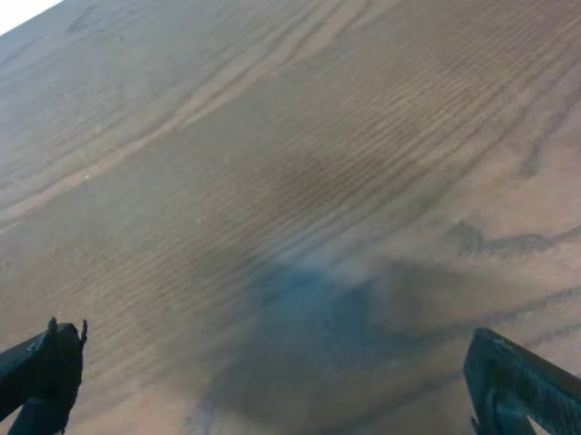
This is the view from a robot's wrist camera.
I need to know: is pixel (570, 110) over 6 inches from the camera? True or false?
true
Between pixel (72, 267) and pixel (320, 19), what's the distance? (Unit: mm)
approximately 271 millimeters
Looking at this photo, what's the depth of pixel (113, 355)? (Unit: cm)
approximately 21.4 centimeters
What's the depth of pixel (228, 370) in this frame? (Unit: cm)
approximately 19.5 centimeters
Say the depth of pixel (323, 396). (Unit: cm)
approximately 17.9 centimeters
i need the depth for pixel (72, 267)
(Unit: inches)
approximately 10.0 inches
